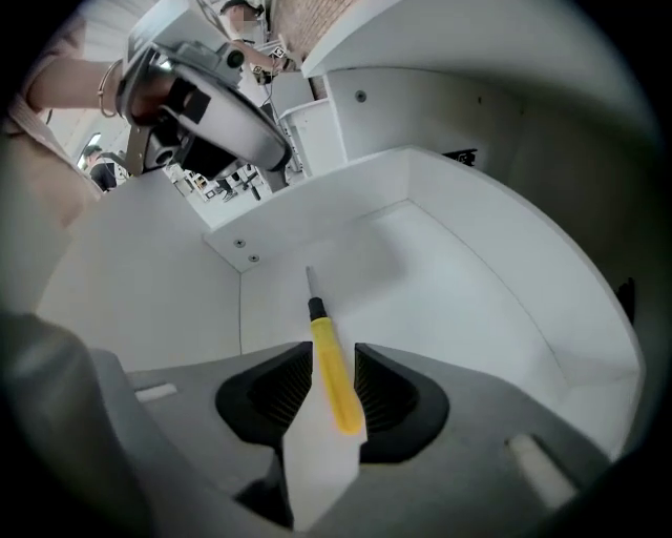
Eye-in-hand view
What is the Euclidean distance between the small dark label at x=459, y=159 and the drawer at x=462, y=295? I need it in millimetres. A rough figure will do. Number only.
278
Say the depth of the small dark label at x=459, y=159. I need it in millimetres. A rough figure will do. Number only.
222
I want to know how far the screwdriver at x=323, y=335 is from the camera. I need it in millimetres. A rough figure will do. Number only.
138
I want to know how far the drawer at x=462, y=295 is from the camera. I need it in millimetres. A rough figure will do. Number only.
130
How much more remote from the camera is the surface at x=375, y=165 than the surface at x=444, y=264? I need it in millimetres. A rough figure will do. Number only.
25
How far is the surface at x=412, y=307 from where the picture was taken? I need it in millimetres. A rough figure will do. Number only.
141
